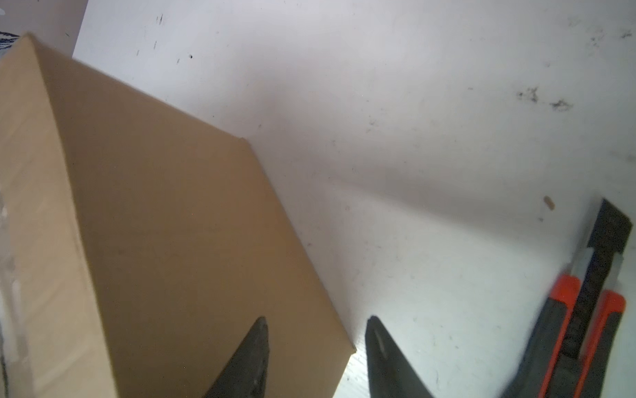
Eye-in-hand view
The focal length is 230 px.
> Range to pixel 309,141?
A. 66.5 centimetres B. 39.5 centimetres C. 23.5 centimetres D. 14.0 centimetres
C
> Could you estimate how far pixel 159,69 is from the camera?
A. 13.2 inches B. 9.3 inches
A
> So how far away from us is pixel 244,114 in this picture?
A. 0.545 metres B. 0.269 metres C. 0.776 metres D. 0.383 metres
B
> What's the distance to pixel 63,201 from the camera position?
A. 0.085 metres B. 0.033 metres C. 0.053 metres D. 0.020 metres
A
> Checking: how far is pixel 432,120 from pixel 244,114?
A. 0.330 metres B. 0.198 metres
B
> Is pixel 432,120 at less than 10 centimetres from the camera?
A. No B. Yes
A
